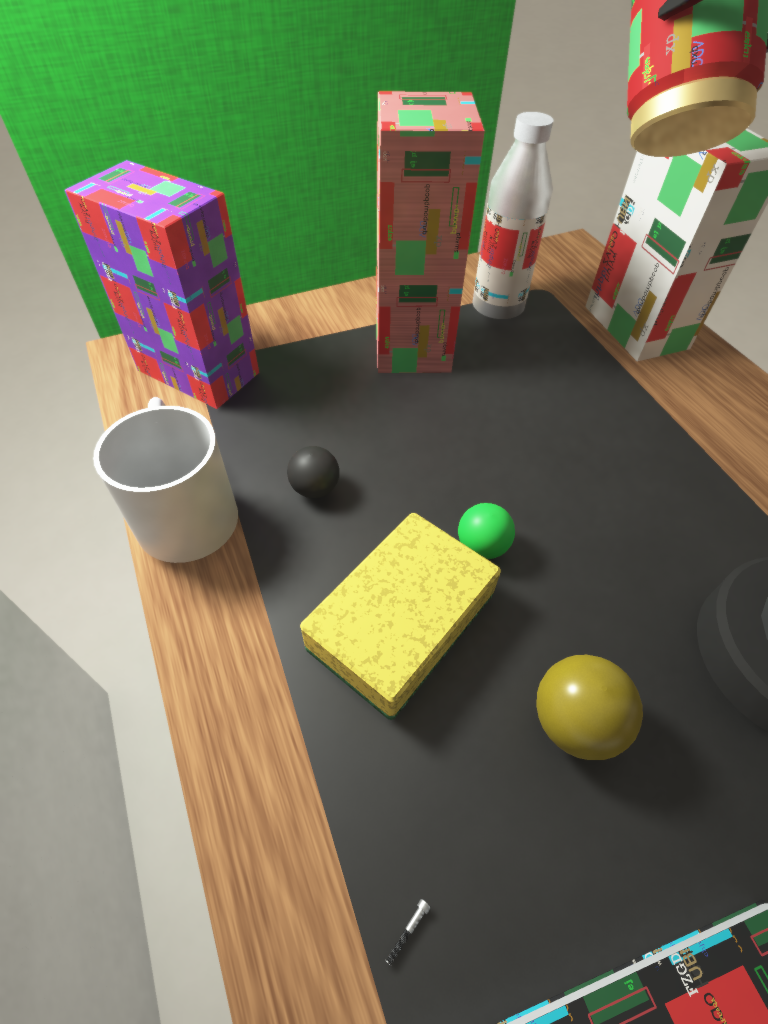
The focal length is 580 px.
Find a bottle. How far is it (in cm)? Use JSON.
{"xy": [515, 220], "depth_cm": 51.6}
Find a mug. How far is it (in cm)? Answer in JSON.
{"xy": [162, 458], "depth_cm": 42.7}
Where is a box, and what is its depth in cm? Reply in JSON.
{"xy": [423, 224], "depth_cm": 43.1}
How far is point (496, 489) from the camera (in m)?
0.46
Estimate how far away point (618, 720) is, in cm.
30.0
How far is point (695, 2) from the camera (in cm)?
30.6
